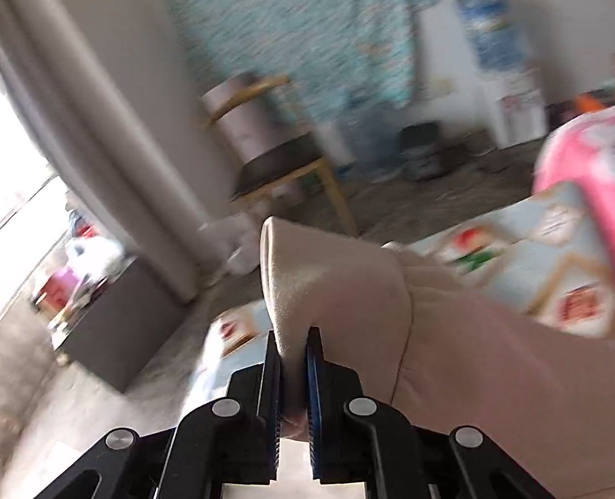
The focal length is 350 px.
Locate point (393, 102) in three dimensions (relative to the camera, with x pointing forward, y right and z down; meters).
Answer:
(1.673, 0.459, -0.778)

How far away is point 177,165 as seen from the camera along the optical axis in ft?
5.290

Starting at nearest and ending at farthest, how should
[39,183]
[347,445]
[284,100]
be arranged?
[347,445] < [284,100] < [39,183]

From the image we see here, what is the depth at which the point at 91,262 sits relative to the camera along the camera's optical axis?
1.373 metres

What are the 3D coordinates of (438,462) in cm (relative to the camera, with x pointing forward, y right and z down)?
(6.4, 3.1, 4.8)

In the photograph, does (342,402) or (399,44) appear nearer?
(342,402)

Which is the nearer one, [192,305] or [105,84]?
[105,84]

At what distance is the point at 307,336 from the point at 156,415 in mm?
1407

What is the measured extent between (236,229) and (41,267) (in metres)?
1.798

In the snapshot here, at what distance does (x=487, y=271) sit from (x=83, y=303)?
1.548 meters

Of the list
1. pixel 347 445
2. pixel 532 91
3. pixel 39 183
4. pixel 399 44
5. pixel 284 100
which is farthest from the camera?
pixel 39 183

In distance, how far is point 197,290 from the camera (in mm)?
1779

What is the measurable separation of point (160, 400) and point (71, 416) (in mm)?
792

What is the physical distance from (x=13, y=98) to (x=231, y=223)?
4.246 feet

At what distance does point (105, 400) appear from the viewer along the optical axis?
1421 millimetres

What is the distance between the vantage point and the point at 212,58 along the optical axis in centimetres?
170.4

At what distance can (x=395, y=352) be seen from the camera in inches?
5.43

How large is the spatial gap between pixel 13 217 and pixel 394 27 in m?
2.907

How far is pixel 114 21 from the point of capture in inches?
51.88

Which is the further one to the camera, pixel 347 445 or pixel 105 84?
pixel 105 84

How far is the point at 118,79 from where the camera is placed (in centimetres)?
134.4

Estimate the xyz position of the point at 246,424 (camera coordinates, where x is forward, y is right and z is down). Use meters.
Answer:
(0.076, -0.014, 0.043)

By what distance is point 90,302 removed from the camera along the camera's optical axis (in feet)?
4.336
